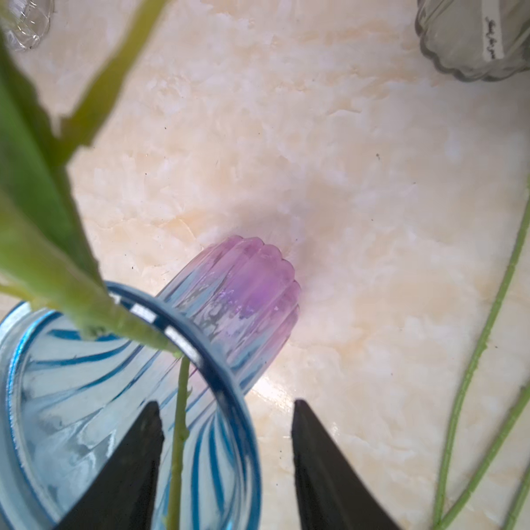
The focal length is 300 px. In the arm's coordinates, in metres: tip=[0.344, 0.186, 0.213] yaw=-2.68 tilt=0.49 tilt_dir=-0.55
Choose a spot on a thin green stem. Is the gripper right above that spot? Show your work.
Thin green stem: pixel (507, 425)
Spot straight below the gripper: (283, 299)
Gap right in the picture: about 0.183 m
Gap up in the picture: about -0.089 m
Picture right, in the arm's axes = (cos(yaw), sin(yaw)) = (cos(-2.68), sin(-2.68)) = (-0.895, -0.445)
Picture up, in the arm's axes = (-sin(yaw), cos(yaw)) = (0.445, -0.895)
Move = gap right * picture right + gap up * picture up = 0.183 * (-0.895, -0.445) + (-0.089) * (0.445, -0.895) = (-0.203, -0.002) m
Target = tip + move = (0.344, 0.186) + (-0.203, -0.002) = (0.141, 0.184) m
Length of the move = sqrt((-0.203)^2 + (-0.002)^2) = 0.203 m
Lined up (within 0.02 m)? 0.203 >= 0.02, so no
